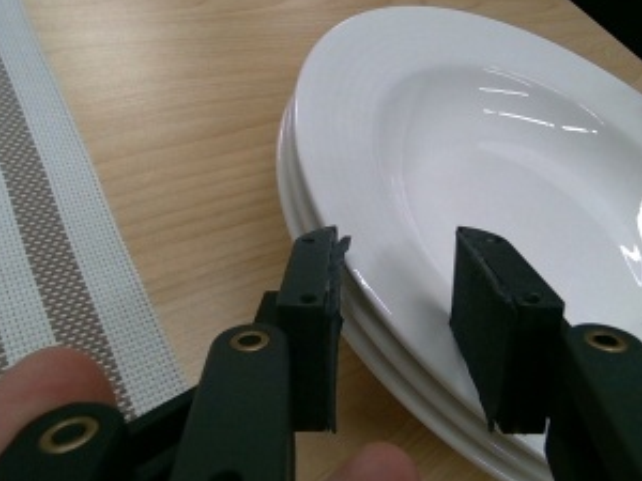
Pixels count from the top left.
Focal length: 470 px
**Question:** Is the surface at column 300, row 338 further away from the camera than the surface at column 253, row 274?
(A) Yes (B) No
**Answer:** (B)

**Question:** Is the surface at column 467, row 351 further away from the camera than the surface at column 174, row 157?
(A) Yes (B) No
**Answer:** (B)

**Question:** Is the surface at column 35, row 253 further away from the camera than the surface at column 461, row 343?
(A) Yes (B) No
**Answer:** (A)

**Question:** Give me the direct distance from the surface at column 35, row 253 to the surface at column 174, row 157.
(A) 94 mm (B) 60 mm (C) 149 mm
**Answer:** (B)

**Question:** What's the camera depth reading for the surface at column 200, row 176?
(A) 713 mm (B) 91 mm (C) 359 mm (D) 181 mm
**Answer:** (D)

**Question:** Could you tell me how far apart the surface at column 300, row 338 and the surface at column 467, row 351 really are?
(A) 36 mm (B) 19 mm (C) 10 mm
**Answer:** (A)

